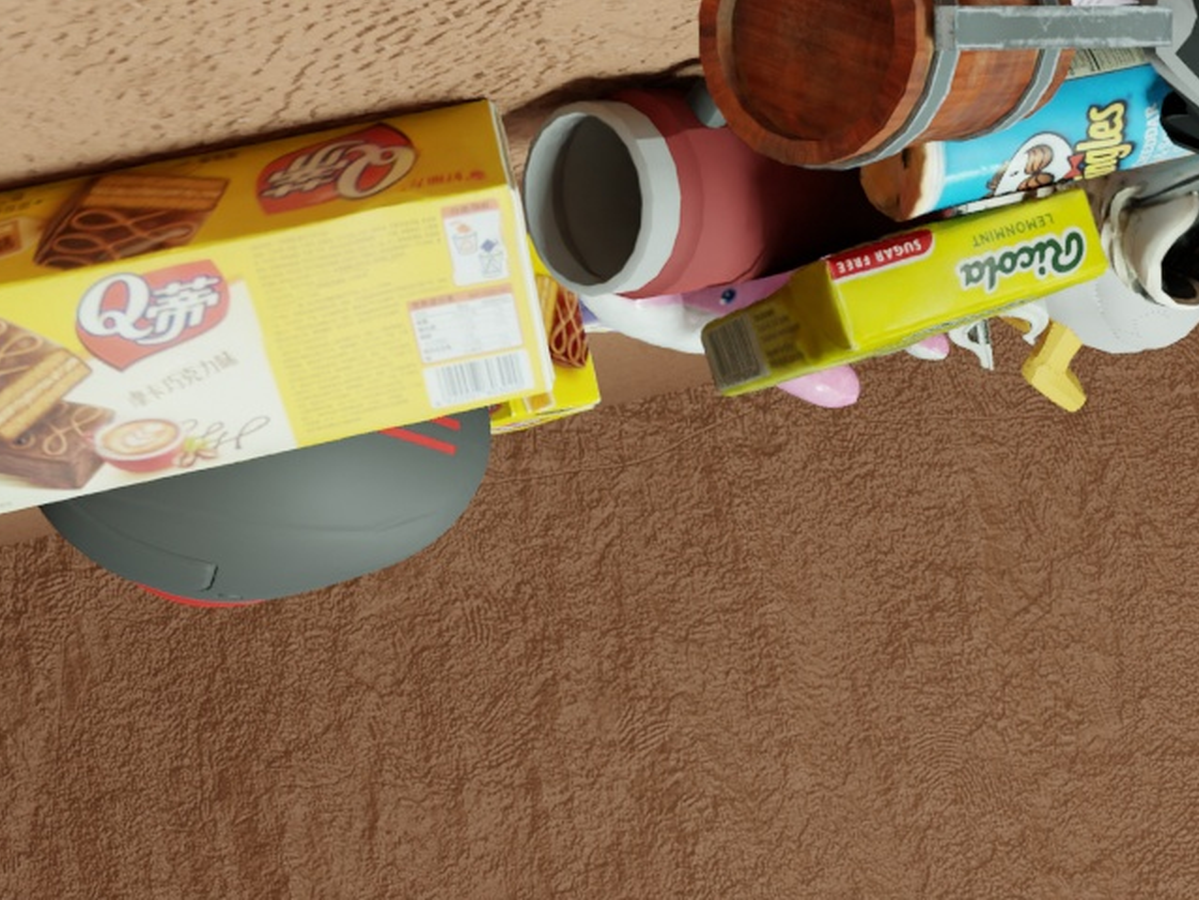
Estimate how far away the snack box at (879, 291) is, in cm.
74.5
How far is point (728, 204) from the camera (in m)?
0.69
